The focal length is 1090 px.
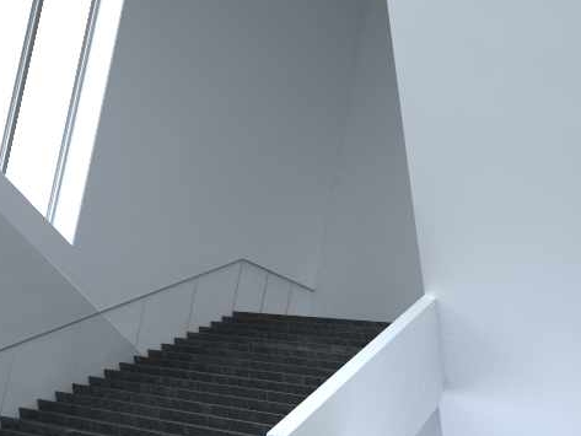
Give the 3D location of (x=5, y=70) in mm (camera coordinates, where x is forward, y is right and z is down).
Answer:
(17632, -4346, -2241)

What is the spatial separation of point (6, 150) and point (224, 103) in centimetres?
545

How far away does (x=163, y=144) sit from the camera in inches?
797

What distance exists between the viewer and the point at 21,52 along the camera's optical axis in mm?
17846

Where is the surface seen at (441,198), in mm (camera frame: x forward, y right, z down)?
(14986, 2084, -276)

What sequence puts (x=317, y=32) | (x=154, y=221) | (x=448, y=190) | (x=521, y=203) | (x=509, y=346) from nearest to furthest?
(x=521, y=203)
(x=448, y=190)
(x=509, y=346)
(x=154, y=221)
(x=317, y=32)

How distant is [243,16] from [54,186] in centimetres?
590

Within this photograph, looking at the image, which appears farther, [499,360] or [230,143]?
[230,143]

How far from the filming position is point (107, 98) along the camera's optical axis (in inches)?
741

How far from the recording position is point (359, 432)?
1346 cm

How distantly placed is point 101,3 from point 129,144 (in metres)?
2.40

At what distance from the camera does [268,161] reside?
23528mm

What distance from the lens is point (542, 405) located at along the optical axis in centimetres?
1623

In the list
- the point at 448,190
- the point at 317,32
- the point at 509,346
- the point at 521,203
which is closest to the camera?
the point at 521,203

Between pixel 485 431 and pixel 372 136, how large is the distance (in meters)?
9.58

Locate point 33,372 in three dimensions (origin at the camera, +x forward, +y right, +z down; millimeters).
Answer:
(17599, -4021, 2455)

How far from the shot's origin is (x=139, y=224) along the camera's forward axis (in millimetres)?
19761

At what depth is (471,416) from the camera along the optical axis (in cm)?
1810

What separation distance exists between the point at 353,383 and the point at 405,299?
10910 mm

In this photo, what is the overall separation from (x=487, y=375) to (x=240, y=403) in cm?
392

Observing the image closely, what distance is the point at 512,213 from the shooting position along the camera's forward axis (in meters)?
14.0

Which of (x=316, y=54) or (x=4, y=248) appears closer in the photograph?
(x=4, y=248)

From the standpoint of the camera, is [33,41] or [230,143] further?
[230,143]
